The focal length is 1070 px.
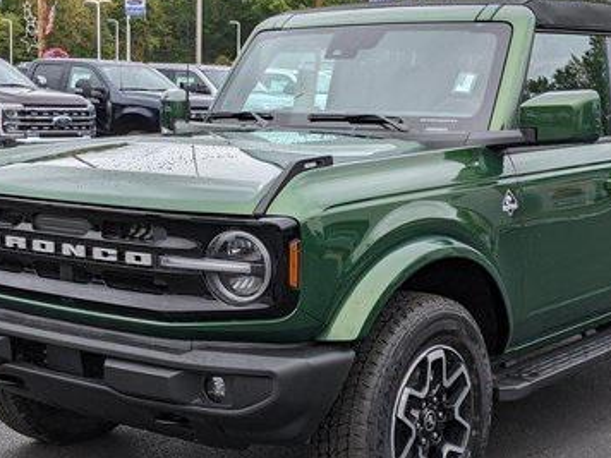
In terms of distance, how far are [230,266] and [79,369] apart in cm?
65

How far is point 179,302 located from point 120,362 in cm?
26

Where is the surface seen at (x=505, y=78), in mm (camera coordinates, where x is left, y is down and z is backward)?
(-812, -613, -4354)

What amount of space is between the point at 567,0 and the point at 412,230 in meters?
1.73

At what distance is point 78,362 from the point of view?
137 inches

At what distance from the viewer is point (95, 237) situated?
3508 millimetres

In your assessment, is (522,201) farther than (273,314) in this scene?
Yes

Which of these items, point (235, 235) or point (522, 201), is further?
point (522, 201)

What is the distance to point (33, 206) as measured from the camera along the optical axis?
368 cm

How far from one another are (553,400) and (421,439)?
6.40 ft

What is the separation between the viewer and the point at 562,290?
14.7 ft

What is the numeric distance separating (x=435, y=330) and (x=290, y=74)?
1.83m

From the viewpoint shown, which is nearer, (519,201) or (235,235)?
(235,235)

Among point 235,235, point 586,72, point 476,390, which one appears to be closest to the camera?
point 235,235

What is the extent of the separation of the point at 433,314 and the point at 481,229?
48 centimetres

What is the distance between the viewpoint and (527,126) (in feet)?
13.9

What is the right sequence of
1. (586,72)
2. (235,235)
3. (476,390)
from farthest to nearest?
(586,72)
(476,390)
(235,235)

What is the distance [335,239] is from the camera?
336 cm

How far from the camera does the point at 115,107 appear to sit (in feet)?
59.0

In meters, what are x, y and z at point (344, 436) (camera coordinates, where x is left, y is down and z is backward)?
(-0.13, 0.67, -3.47)

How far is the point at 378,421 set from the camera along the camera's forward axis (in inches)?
137

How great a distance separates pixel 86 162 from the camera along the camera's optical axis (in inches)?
151

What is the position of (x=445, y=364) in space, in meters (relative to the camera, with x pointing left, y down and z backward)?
(-0.50, 0.48, -3.81)
